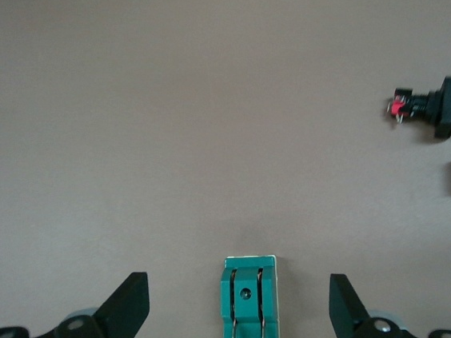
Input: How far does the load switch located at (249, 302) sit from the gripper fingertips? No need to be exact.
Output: 8cm
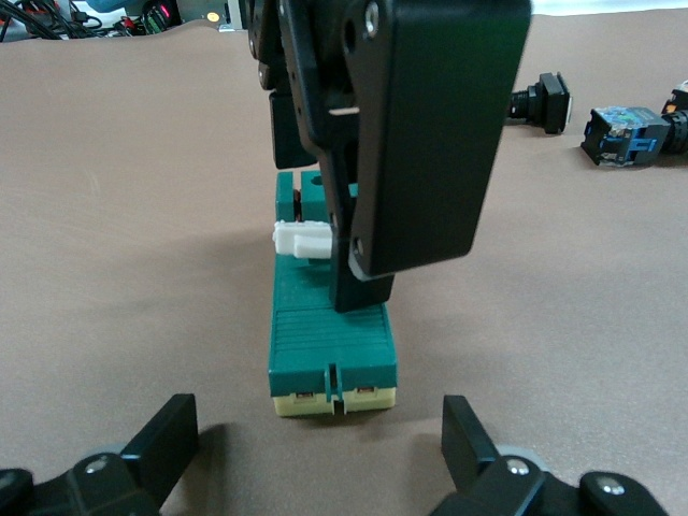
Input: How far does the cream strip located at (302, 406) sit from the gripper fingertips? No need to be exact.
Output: 2cm
